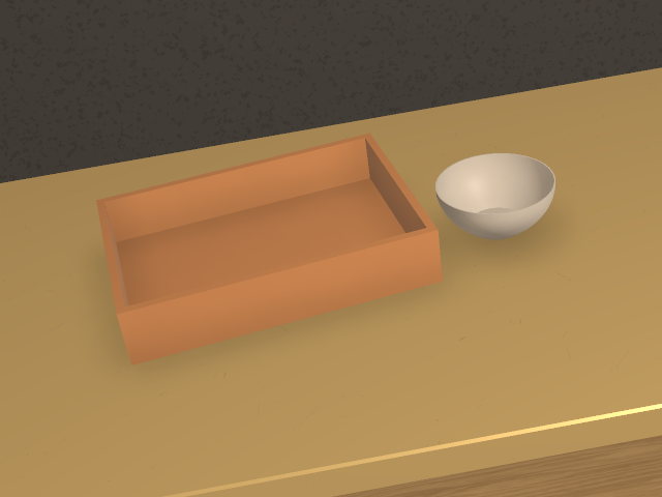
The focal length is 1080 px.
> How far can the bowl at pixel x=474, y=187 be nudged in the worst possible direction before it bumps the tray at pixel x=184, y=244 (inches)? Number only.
0.8
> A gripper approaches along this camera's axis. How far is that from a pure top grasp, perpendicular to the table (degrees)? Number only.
57
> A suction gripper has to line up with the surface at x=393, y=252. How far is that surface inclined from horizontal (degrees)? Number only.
90
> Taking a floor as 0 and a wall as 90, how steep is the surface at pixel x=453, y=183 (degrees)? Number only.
67
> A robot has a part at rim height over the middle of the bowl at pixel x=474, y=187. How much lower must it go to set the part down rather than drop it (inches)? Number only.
1.6
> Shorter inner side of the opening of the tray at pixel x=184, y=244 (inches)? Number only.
6.9
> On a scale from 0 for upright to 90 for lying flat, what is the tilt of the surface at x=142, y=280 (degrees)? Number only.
90
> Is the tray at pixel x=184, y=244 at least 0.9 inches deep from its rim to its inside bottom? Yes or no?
Yes.
